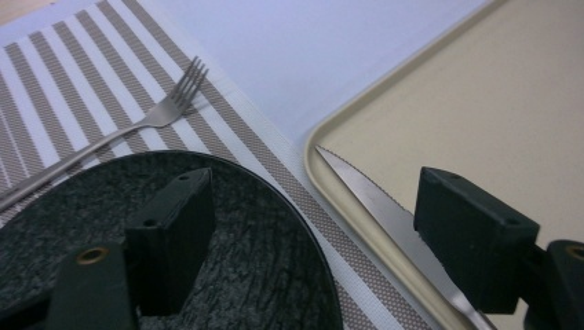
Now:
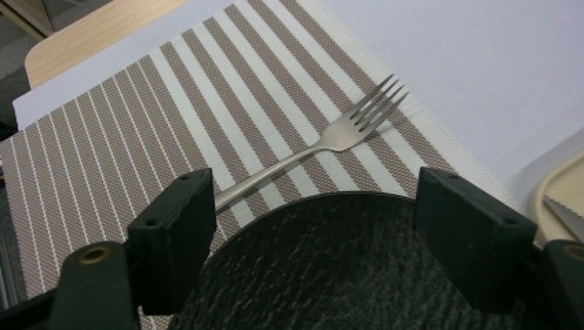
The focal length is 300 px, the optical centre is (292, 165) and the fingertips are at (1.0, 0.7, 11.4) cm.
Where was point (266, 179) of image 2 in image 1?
[90, 155]
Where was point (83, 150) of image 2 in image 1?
out of view
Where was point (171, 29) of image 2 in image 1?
[19, 32]
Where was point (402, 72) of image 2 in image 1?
[219, 58]
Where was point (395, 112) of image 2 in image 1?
[213, 91]
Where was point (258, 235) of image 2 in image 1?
[57, 198]
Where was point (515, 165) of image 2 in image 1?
[303, 126]
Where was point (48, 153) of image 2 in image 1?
out of view
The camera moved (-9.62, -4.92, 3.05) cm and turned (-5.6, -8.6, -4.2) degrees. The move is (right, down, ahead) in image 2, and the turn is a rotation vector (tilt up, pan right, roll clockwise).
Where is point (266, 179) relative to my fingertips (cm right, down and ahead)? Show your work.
Same point in image 1: (90, 155)
Lens distortion: small
With the camera's turn undone = (90, 155) rotated by (5.6, 8.6, 4.2) degrees = (150, 115)
Parallax in x = 150 − 266 = -116 px
Pixels from centre = 150 − 292 = -142 px
Depth = (focal length × move right − pixels from centre × move ahead) / parallax = (300 × (-9.62) − (-142) × 3.05) / (-116) = (-2886 − (-433.1)) / (-116) = -2452.9 / (-116) = 21.1 cm
Right of the camera = (x − centre x) × depth / focal length = (266 − 292) × 21.1 / 300 = -1.8 cm
Down from the camera = (y − centre y) × depth / focal length = (179 − 165) × 21.1 / 300 = 1.0 cm
From the fingertips = (right, down, depth) − fingertips = (-1.8, 1.0, 21.1) − (1.0, 0.7, 11.4) = (-2.8, 0.3, 9.7) cm
Between the fingers? no
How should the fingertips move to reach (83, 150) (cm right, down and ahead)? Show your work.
Same point in image 1: out of view, so can't triangulate
Depth ≈ 24.5 cm
Right of the camera = (x − centre x) × depth / focal length = (83 − 292) × 24.5 / 300 = -17.1 cm
Down from the camera = (y − centre y) × depth / focal length = (150 − 165) × 24.5 / 300 = -1.2 cm
From the fingertips = (right, down, depth) − fingertips = (-17.1, -1.2, 24.5) − (1.0, 0.7, 11.4) = (-18.1, -1.9, 13.1) cm
Between the fingers? no
